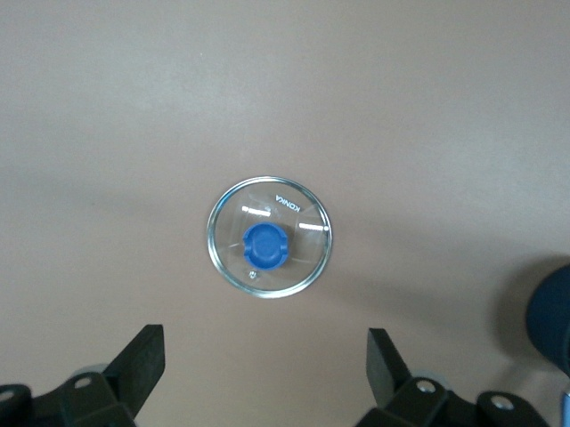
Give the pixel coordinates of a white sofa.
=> This photo doesn't show any white sofa.
